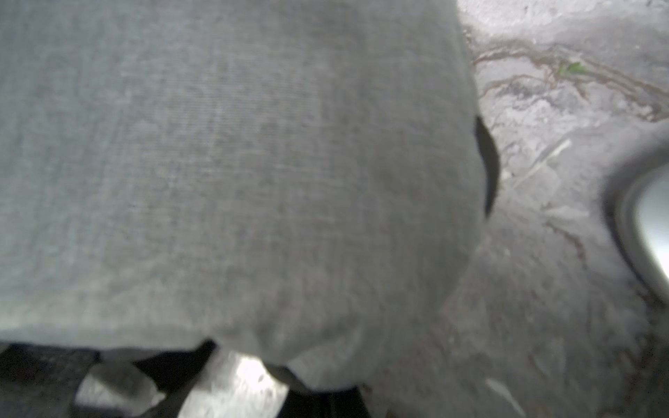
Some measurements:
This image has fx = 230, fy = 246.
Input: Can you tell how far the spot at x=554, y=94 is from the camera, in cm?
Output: 10.7
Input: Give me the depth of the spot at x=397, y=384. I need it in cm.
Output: 9.0
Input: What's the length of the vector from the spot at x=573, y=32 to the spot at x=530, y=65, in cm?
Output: 2.6
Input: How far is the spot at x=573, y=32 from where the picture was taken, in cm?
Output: 11.2
